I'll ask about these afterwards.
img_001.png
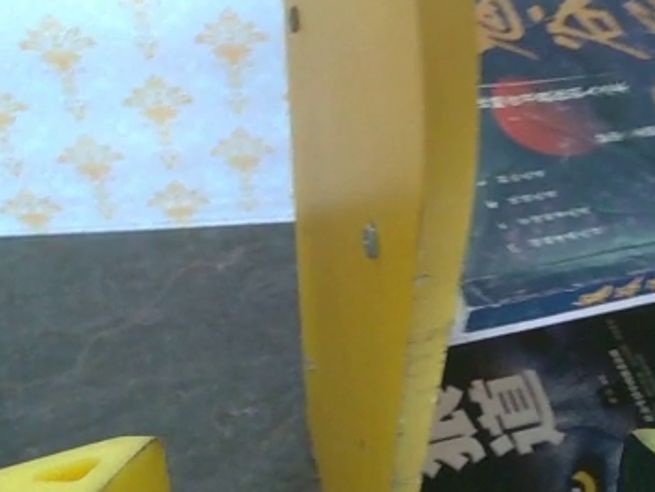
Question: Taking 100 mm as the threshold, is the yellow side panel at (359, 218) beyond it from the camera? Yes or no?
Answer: Yes

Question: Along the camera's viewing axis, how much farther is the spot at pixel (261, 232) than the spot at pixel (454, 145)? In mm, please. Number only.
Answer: 611

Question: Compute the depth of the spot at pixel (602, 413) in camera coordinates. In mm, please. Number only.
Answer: 418

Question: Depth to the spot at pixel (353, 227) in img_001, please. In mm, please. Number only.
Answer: 249

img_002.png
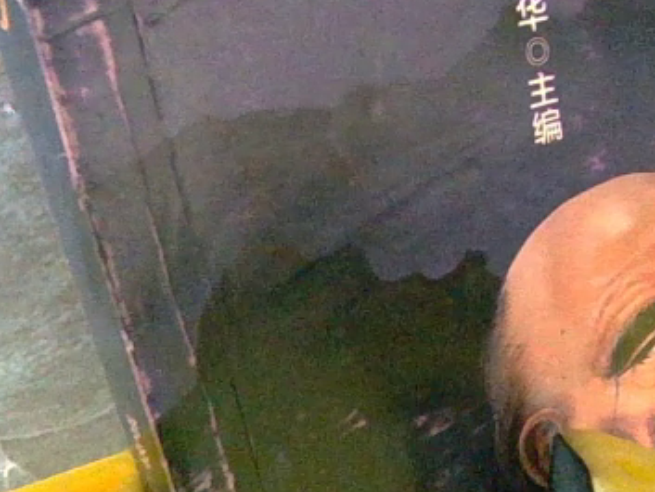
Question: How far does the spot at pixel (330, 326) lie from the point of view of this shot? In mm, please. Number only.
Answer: 81

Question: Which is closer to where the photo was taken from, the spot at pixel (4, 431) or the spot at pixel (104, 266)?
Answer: spot at pixel (104, 266)

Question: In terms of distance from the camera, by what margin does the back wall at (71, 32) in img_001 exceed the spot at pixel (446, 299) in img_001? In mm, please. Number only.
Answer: 412

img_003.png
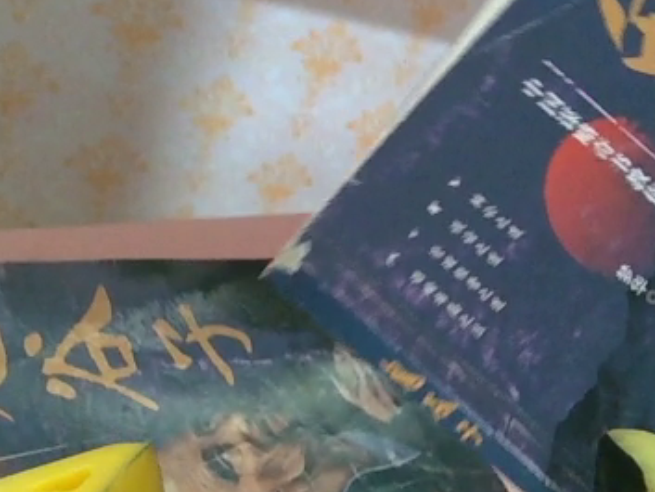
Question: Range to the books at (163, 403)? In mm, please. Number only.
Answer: 237

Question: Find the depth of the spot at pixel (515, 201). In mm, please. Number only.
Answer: 170

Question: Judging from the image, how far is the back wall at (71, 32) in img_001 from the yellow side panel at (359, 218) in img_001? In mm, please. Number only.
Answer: 454

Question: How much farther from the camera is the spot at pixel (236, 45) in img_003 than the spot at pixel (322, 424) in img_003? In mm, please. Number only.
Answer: 265

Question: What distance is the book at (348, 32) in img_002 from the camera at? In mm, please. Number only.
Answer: 74

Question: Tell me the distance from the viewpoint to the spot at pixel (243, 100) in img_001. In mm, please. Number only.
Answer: 660

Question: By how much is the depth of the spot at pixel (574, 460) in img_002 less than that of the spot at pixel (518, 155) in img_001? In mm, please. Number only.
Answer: 135

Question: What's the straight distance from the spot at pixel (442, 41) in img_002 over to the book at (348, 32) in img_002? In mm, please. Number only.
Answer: 11

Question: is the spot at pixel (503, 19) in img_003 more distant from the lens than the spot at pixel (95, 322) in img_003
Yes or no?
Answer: No

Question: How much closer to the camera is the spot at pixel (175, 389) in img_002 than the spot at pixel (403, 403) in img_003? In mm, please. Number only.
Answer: 201

